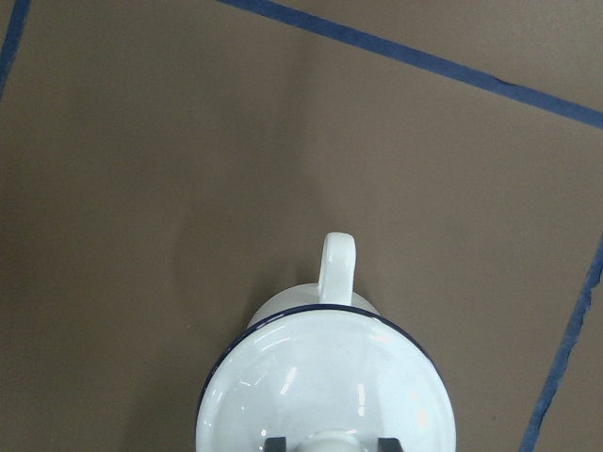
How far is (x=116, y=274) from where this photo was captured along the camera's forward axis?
280 millimetres

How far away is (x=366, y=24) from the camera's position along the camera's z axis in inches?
10.52

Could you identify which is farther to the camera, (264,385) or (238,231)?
(238,231)

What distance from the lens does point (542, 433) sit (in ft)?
0.930

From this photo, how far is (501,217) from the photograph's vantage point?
0.274 m

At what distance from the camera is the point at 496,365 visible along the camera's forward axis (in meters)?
0.281

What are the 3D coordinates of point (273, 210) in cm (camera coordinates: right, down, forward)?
(-1.8, -1.1, 27.6)

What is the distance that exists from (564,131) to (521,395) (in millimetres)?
170

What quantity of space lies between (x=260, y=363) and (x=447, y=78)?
0.665 ft

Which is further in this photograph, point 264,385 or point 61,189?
point 61,189

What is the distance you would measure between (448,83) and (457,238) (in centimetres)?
9.6

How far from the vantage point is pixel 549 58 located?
0.875 ft

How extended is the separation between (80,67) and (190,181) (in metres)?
0.098

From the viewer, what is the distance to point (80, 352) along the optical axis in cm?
28.4

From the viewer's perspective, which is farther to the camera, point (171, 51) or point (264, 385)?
point (171, 51)

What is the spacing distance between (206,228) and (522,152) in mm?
202

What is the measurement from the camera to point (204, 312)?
0.922ft

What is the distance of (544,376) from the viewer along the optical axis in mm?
281

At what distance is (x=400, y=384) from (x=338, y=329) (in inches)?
1.29

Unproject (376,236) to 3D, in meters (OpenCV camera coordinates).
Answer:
(0.047, 0.005, 0.276)

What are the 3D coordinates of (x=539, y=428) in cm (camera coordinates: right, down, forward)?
(15.4, 13.0, 28.4)
